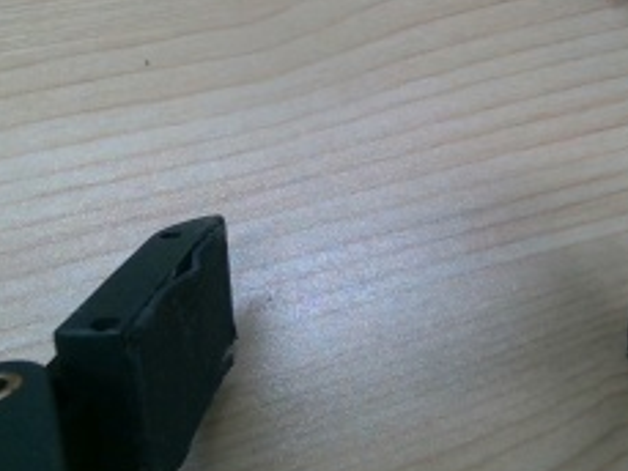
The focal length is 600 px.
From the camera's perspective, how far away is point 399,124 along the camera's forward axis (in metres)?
0.12

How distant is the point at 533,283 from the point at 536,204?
1.7cm

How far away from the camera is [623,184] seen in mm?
115

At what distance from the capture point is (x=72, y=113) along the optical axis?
13.3cm

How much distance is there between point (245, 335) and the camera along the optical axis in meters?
0.11

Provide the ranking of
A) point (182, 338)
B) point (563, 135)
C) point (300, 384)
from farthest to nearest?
point (563, 135)
point (300, 384)
point (182, 338)

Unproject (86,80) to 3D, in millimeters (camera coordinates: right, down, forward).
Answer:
(-50, -35, 137)

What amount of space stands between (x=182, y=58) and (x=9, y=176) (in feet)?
0.14

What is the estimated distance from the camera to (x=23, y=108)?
0.13m

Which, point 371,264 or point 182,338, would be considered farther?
point 371,264

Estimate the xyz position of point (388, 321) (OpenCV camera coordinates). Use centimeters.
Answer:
(1.3, 1.5, 10.5)

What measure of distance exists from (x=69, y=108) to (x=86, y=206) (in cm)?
2.7

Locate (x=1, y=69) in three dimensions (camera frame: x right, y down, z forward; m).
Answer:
(-0.070, -0.038, 0.140)

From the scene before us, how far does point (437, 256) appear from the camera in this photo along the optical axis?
0.11 meters

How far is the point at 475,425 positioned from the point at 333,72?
81 mm

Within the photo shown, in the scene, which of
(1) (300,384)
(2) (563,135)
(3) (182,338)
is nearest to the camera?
(3) (182,338)

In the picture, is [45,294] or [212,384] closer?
[212,384]

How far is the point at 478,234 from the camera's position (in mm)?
112

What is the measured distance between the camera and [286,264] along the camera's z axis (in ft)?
0.37

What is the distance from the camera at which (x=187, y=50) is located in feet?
0.46

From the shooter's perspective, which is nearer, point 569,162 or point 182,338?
point 182,338

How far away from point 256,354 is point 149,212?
0.04m

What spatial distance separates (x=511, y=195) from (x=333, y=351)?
4.7cm
